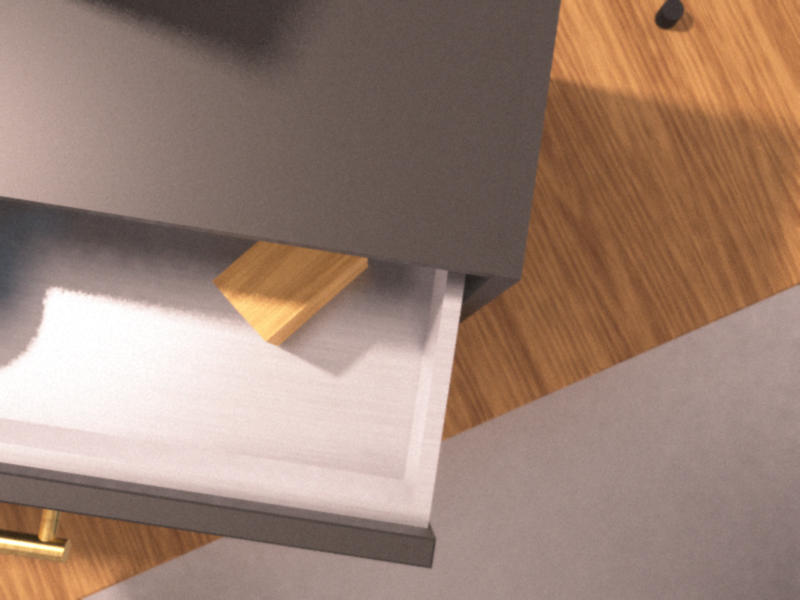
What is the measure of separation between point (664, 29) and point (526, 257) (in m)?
0.209

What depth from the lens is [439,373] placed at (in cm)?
40.0

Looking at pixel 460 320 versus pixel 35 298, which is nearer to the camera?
pixel 35 298

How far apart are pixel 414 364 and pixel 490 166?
0.170m

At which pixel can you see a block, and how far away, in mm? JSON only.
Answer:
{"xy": [285, 285], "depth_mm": 455}

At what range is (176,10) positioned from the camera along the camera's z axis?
1.218 ft

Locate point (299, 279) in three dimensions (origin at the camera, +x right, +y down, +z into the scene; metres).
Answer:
(-0.050, -0.010, 0.456)

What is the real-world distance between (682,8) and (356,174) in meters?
0.430

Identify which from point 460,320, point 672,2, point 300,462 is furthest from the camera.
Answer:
point 672,2

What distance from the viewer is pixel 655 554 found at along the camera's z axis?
128.6 cm

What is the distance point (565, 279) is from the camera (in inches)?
27.05

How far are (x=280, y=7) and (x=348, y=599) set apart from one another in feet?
3.420

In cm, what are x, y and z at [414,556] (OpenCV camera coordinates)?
(0.6, 10.3, 36.7)

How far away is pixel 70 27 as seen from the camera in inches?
14.54

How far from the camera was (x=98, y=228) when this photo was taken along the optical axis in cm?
51.3

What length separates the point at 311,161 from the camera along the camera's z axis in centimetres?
36.7

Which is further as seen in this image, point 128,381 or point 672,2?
point 672,2

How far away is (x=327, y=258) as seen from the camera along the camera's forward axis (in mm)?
457
